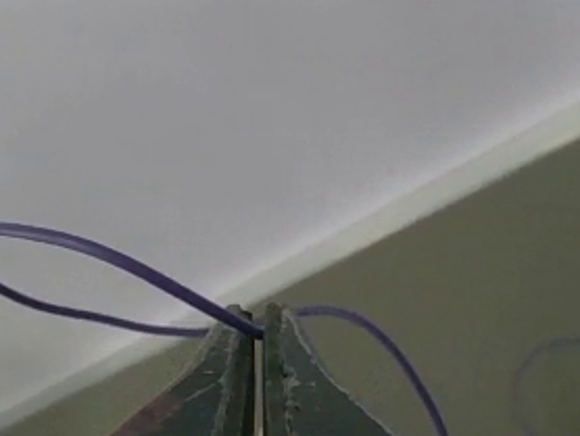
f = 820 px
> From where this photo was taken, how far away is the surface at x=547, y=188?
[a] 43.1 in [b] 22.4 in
b
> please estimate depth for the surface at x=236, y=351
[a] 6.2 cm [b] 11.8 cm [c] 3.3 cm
b
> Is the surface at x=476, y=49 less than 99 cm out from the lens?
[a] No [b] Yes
b
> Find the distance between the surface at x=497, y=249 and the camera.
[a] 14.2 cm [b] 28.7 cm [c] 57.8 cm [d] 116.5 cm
c
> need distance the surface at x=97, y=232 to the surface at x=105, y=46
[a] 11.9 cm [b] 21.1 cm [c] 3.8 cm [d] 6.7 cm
b
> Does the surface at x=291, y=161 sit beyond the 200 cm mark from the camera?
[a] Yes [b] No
b
